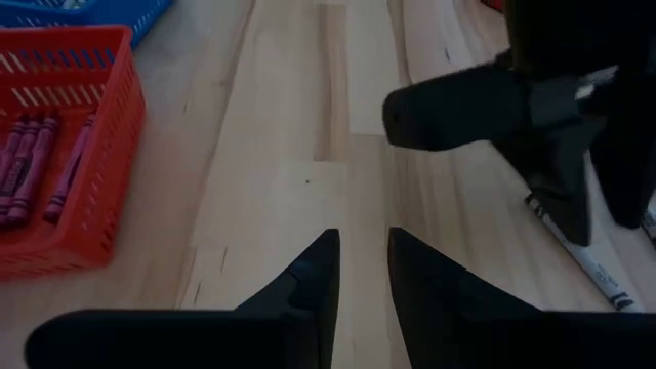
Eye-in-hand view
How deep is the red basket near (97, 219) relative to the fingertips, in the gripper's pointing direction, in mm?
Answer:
About 56 millimetres.
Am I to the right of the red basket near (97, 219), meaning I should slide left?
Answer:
Yes.
